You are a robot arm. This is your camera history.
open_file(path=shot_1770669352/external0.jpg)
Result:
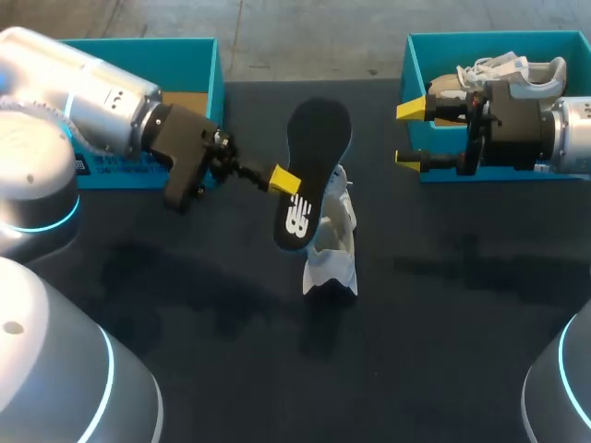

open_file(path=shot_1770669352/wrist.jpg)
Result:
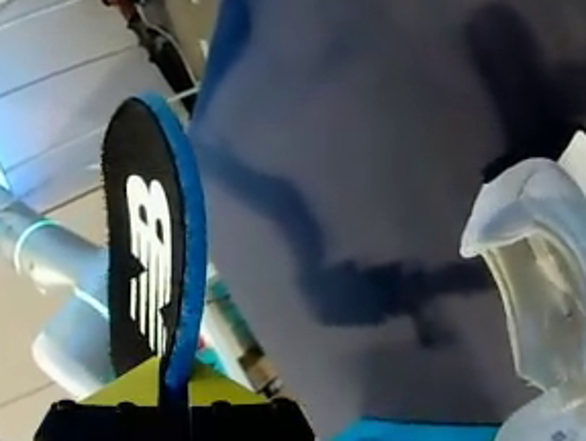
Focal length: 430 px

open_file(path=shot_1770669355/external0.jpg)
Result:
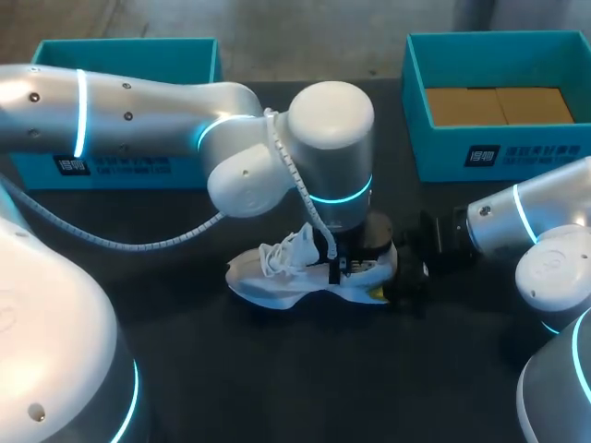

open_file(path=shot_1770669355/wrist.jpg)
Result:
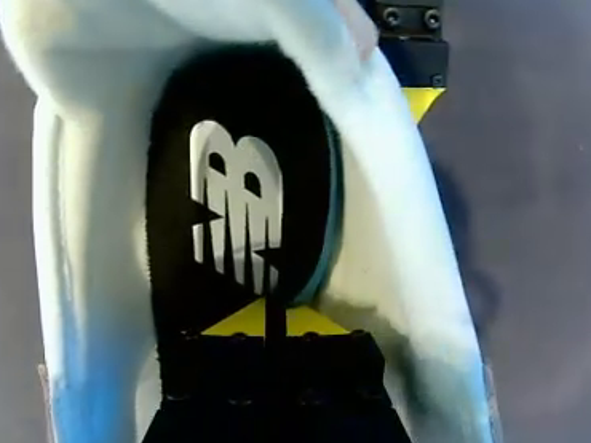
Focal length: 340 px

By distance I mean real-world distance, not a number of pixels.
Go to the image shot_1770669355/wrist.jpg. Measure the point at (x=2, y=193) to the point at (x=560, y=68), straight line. The 3D distance between the point at (x=2, y=193) and the point at (x=560, y=68) comes to 32.6 centimeters.
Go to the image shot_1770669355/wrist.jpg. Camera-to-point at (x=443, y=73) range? In camera coordinates, the point at (x=443, y=73) has a depth of 8.0 centimeters.
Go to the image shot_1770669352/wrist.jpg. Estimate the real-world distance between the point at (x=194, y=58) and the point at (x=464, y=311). The distance of the point at (x=194, y=58) from the point at (x=464, y=311) is about 221.4 centimeters.
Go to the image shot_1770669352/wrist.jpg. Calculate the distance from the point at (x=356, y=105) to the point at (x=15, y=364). The distance separating the point at (x=356, y=105) and the point at (x=15, y=364) is roughly 207.2 centimeters.
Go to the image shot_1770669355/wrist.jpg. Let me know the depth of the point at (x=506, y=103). The point at (x=506, y=103) has a depth from the camera of 13.2 centimeters.
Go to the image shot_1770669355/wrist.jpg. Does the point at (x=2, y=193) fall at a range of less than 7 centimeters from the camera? Nope
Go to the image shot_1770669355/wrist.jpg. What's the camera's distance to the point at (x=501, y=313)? Looking through the camera, the point at (x=501, y=313) is about 14.0 centimeters away.
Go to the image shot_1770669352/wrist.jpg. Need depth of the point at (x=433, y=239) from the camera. The camera sees the point at (x=433, y=239) at a depth of 43.4 centimeters.
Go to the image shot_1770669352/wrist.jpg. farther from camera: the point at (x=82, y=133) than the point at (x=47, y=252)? Yep
